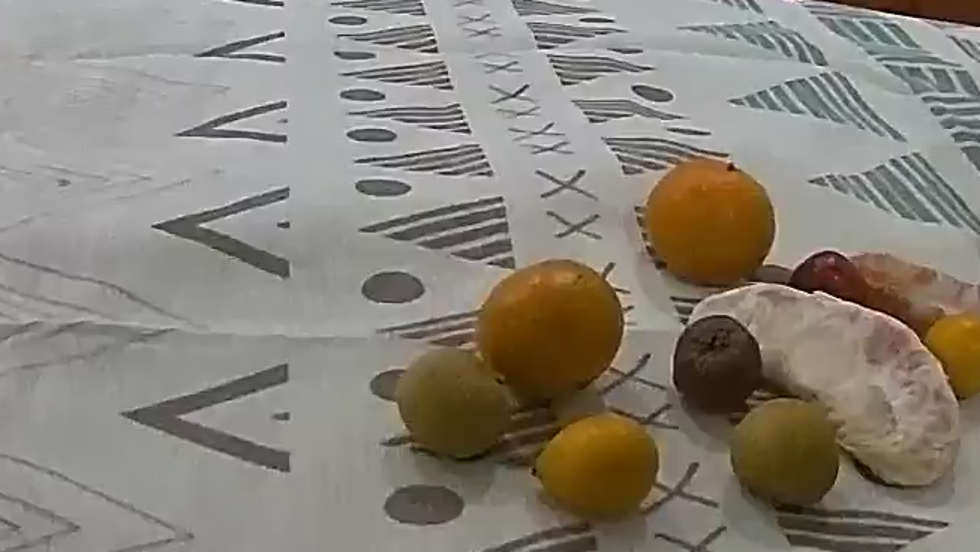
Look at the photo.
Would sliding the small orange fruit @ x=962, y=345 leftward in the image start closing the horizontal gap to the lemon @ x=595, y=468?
yes
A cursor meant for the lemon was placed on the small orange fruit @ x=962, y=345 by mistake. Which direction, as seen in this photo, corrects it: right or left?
left
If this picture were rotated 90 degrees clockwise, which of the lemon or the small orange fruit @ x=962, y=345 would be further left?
the lemon
